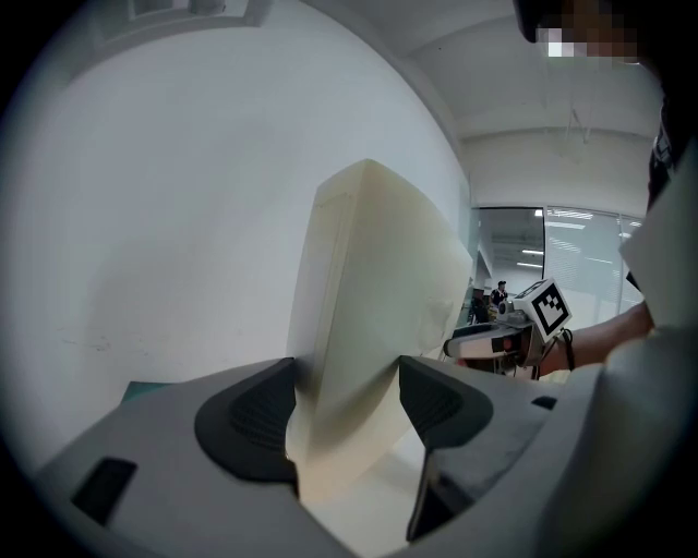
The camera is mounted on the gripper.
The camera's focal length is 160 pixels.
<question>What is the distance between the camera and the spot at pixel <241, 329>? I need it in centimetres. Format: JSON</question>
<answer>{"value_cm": 38.5}</answer>
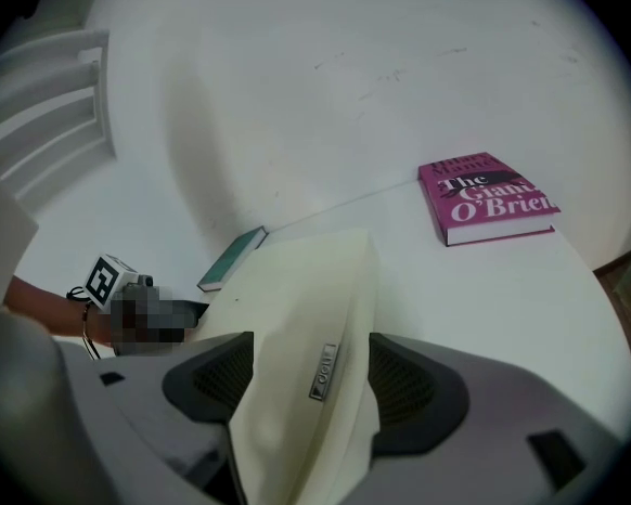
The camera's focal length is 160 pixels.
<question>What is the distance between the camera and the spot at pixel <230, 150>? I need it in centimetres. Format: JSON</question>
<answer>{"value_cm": 38.5}</answer>
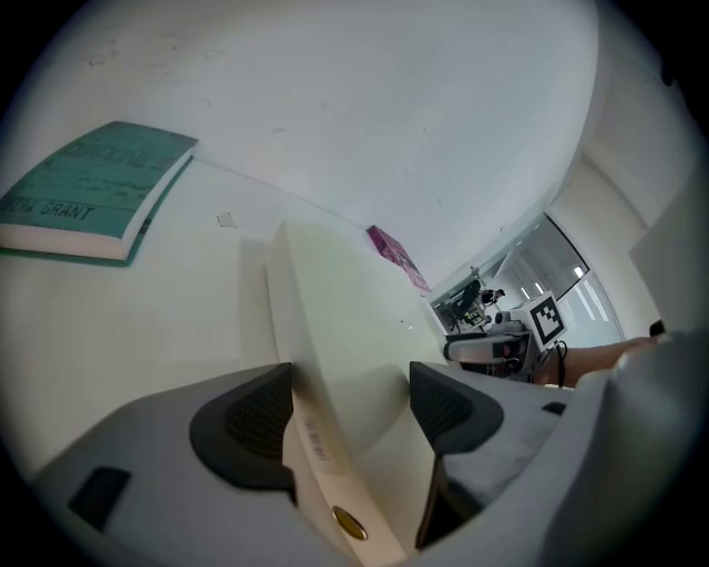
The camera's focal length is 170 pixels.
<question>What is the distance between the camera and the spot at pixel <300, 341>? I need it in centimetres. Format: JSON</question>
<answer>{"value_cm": 9.0}</answer>
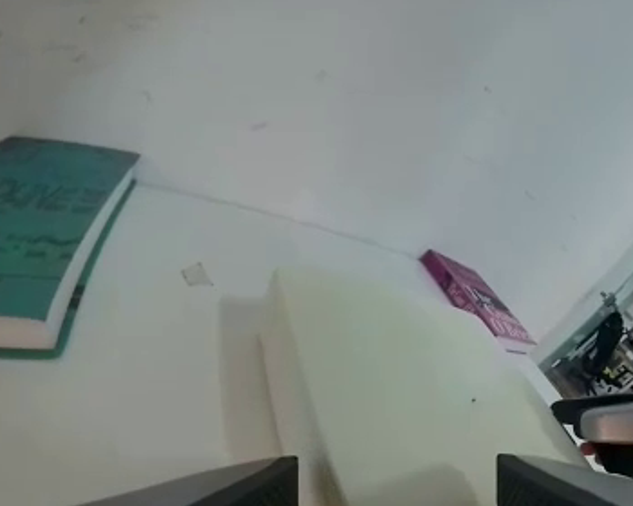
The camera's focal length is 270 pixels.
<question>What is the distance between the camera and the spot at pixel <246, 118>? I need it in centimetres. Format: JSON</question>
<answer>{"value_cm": 33.0}</answer>
